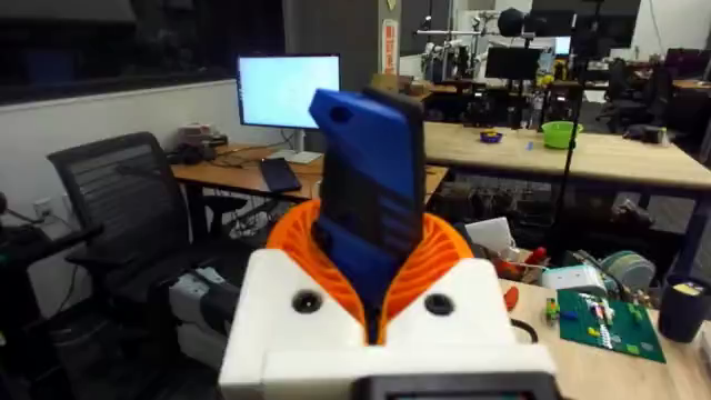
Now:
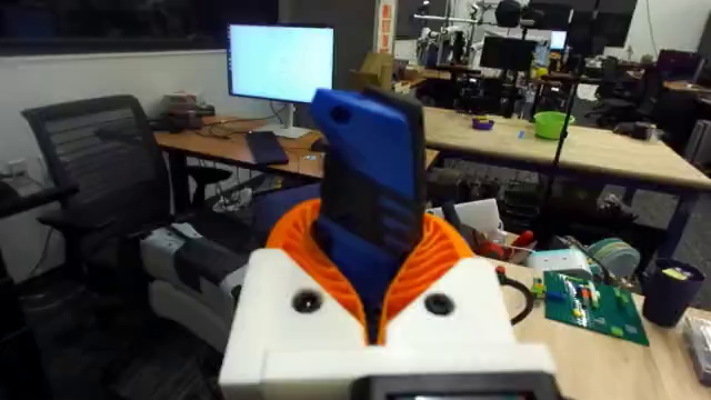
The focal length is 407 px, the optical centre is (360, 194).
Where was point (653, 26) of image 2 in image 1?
[659, 24]
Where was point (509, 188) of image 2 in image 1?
[522, 198]
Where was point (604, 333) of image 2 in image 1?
[620, 352]
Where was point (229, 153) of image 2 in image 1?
[243, 182]
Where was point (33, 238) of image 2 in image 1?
[61, 276]
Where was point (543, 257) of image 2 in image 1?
[557, 274]
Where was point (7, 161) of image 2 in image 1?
[33, 201]
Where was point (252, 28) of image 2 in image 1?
[261, 59]
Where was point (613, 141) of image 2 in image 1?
[624, 147]
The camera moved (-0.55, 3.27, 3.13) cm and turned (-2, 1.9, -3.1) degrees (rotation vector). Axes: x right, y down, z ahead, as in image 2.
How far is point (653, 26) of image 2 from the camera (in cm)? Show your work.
Match in image 1: (659, 24)
Lens distortion: small
Corrected for the turn = (659, 24) rotated by (2, -1.9, 3.1) degrees = (652, 27)
Shift in x = 652 − 653 = -1 px, too small to triangulate
Estimated depth ≈ 635.2 cm
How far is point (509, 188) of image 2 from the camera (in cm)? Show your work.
Match in image 1: (522, 198)
Lens distortion: small
Corrected for the turn = (522, 198) rotated by (2, -1.9, 3.1) degrees = (506, 192)
Shift in y = 192 − 188 = 4 px, too small to triangulate
Estimated depth ≈ 282.9 cm
